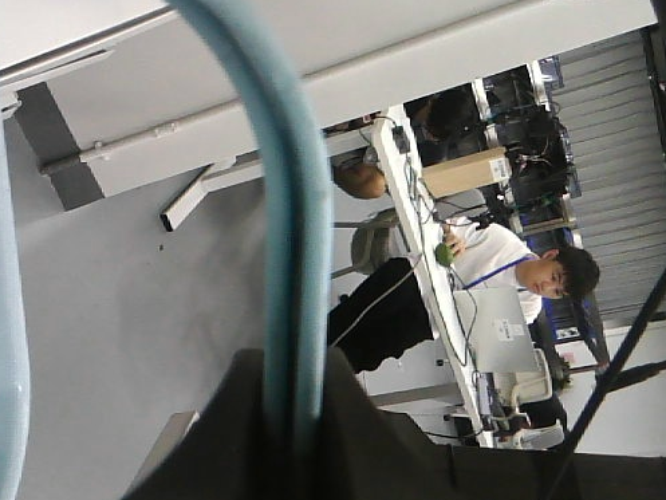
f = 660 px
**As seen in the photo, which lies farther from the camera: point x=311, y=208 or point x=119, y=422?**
Point x=119, y=422 is more distant.

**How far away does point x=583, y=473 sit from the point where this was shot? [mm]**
That's 477 mm.

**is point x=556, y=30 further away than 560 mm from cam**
Yep

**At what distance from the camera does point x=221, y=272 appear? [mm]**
That's 2259 mm.

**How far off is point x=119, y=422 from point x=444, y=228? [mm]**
Just about 1292 mm.

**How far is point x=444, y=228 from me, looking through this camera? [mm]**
Depth: 2368 mm.

